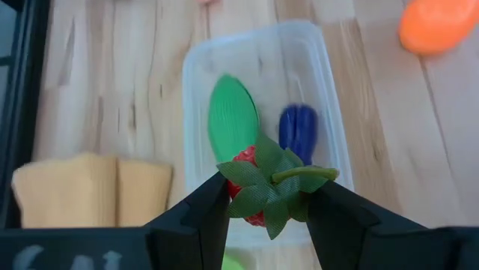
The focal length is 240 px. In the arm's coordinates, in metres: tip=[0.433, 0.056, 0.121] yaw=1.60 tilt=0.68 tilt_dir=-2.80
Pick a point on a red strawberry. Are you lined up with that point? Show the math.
Red strawberry: at (254, 188)
Where the gripper would land if lowered vertically: (264, 180)
Gap right in the image ≈ -0.001 m
Gap up in the image ≈ -0.005 m
Image right, in the arm's axes = (cos(yaw), sin(yaw)) = (cos(1.60), sin(1.60)) = (-0.029, 1.000)
Image up, in the arm's axes = (-sin(yaw), cos(yaw)) = (-1.000, -0.029)
Move = gap right * image right + gap up * image up = -0.001 * (-0.029, 1.000) + (-0.005) * (-1.000, -0.029) = (0.005, -0.001) m
Goal = tip + move = (0.433, 0.056) + (0.005, -0.001) = (0.438, 0.055) m
Length of the move = sqrt(0.005^2 + (-0.001)^2) = 0.005 m
Lined up (within 0.02 m)? 0.005 < 0.02, so yes
